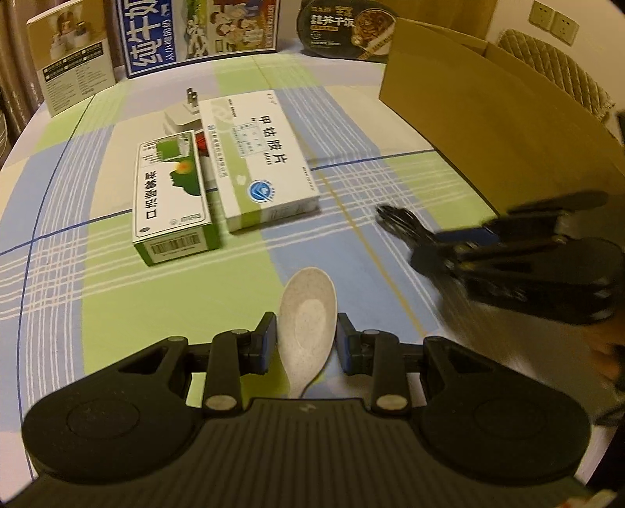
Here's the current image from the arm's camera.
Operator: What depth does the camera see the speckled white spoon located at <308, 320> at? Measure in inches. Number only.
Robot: 6.0
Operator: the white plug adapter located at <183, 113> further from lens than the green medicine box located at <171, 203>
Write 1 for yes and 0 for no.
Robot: 1
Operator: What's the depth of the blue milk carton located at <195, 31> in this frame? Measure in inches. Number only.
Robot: 14.1
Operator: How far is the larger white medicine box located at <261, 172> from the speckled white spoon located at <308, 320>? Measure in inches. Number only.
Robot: 4.5
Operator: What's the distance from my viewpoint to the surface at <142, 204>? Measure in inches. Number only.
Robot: 7.0
